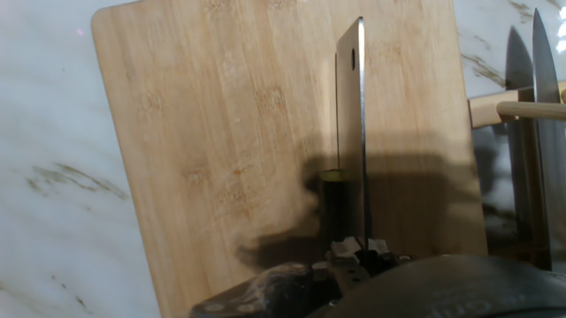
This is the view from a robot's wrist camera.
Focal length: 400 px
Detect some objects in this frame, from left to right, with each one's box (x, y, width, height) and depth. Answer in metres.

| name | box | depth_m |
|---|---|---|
| wooden cutting board | [93, 0, 393, 317] | 0.270 |
| kitchen knife | [532, 10, 34, 259] | 0.257 |

